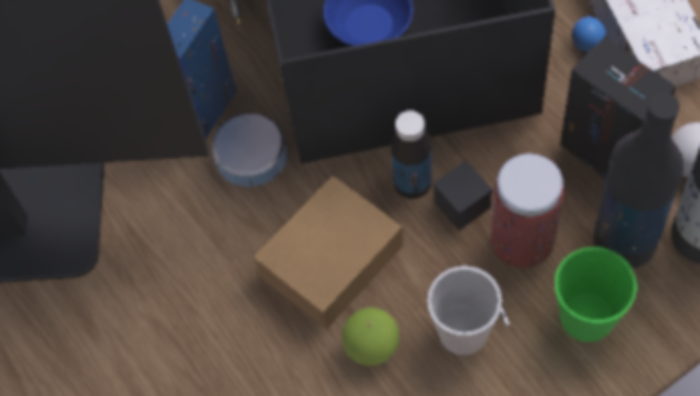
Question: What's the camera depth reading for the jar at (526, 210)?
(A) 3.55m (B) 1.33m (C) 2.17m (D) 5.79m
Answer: B

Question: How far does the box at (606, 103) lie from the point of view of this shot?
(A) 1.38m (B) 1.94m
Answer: A

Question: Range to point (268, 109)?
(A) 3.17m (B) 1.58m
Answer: B

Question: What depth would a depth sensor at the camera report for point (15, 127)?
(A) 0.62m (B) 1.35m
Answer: B

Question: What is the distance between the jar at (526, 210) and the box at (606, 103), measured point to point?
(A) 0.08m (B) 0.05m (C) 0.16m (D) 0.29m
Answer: C

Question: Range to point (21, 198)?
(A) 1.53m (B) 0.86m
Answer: A

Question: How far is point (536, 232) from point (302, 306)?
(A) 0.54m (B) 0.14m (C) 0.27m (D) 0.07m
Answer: C

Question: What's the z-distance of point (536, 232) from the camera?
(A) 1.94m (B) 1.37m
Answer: B

